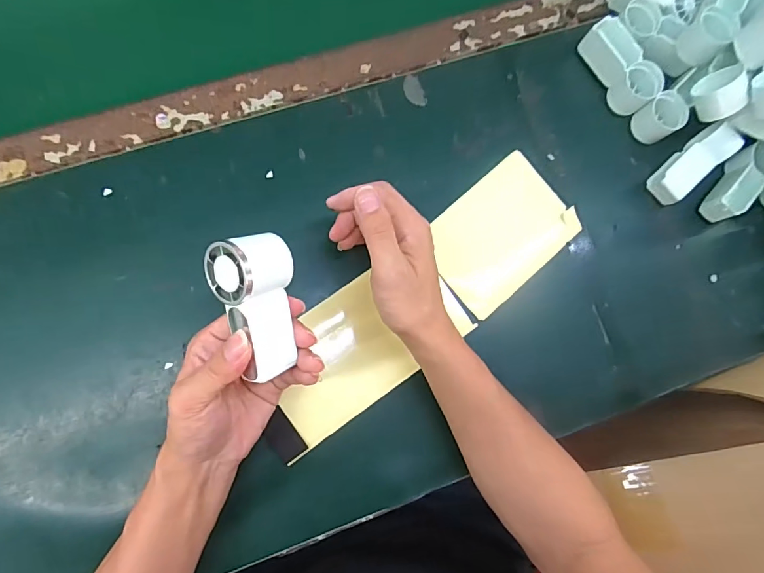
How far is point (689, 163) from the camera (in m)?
0.43
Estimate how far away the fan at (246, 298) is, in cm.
28.8
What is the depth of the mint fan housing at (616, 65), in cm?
44.1
